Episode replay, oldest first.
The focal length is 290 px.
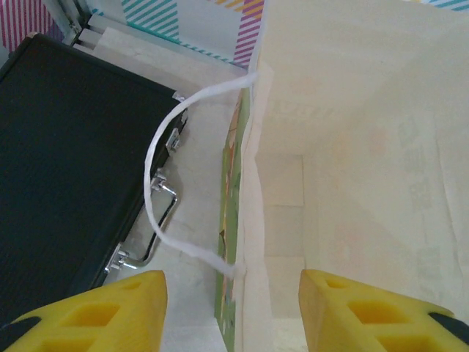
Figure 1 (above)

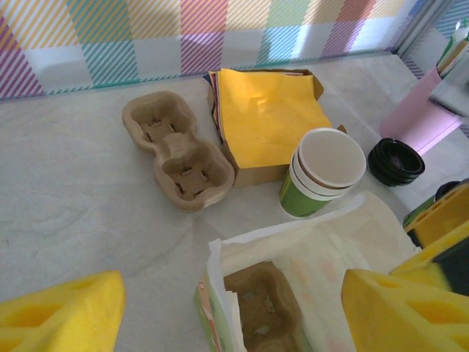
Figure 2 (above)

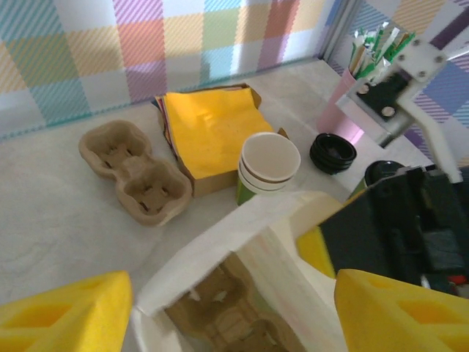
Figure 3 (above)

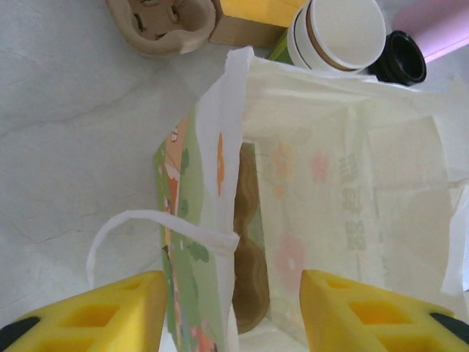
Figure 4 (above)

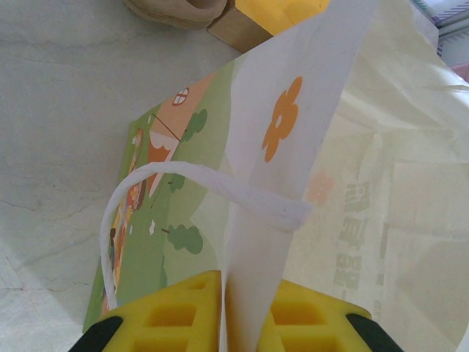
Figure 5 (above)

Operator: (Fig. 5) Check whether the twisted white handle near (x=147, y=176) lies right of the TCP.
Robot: No
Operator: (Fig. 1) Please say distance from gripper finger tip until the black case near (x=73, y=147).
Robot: ~0.276 m
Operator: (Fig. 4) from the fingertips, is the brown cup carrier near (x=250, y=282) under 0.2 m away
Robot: No
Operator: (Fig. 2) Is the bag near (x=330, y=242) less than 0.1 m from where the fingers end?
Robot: No
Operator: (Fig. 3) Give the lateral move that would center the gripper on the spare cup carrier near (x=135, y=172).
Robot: Left 0.154 m
